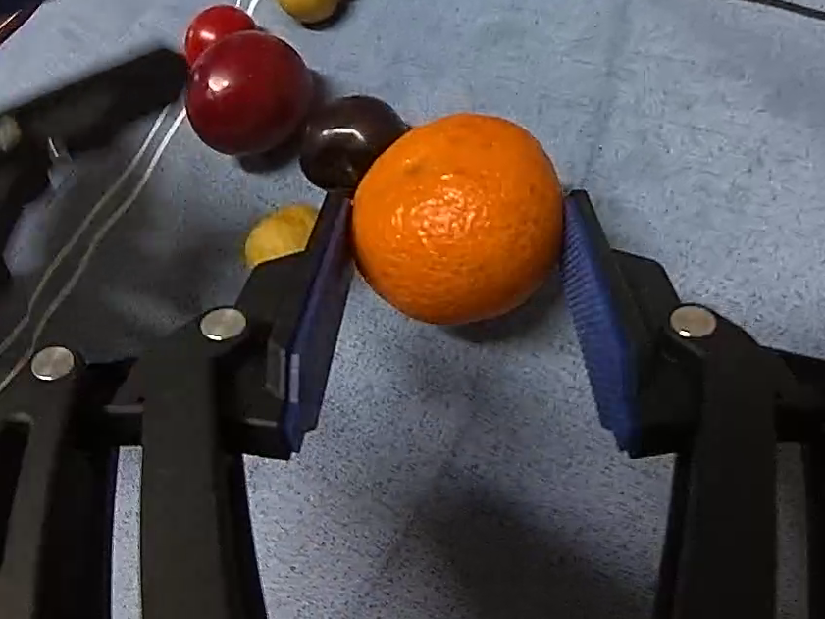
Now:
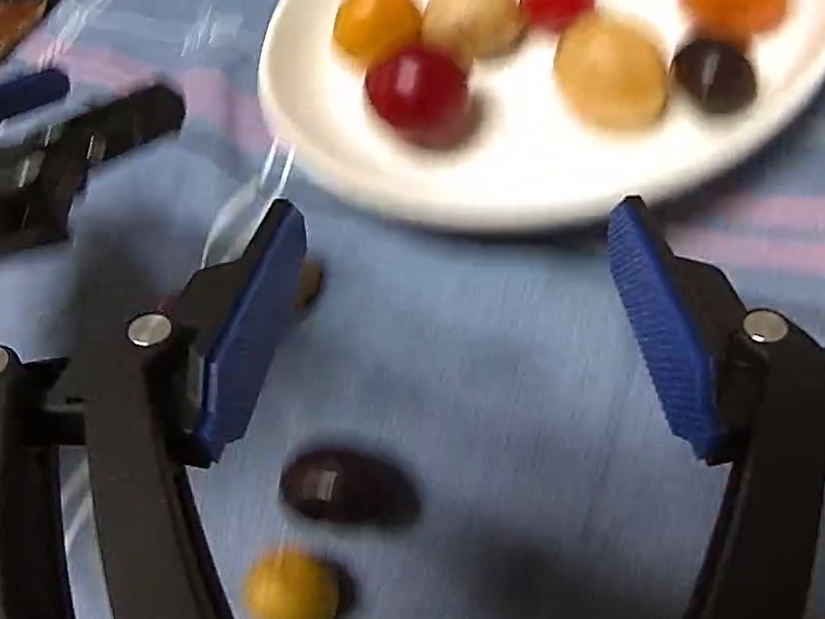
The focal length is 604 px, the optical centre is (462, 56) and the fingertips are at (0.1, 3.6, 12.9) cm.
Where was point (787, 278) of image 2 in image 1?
out of view
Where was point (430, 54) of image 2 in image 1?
out of view
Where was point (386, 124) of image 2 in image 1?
out of view
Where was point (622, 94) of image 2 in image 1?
out of view
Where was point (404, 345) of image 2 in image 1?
[424, 34]
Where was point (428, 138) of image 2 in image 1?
out of view
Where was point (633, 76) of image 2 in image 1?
out of view
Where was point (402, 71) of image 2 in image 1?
out of view
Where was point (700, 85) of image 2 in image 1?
out of view
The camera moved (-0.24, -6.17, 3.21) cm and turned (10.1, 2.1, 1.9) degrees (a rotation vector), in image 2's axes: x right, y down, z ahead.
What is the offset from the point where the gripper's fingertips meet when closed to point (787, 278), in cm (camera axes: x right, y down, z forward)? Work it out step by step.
Match in image 1: out of view, so can't triangulate
Depth ≈ 14.6 cm
Right of the camera ≈ 9.3 cm
Down from the camera ≈ 6.3 cm
Offset = (right, down, depth) - fingertips = (9.3, 6.3, 14.6) - (0.1, 3.6, 12.9) = (9.2, 2.7, 1.7) cm
Between the fingers? no
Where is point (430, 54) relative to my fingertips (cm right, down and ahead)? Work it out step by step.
Match in image 1: out of view, so can't triangulate
Depth ≈ 20.7 cm
Right of the camera = (x - centre x) * depth / focal length = (430 - 462) * 20.7 / 604 = -1.1 cm
Down from the camera = (y - centre y) * depth / focal length = (54 - 56) * 20.7 / 604 = -0.1 cm
Offset = (right, down, depth) - fingertips = (-1.1, -0.1, 20.7) - (0.1, 3.6, 12.9) = (-1.2, -3.7, 7.8) cm
Between the fingers? no
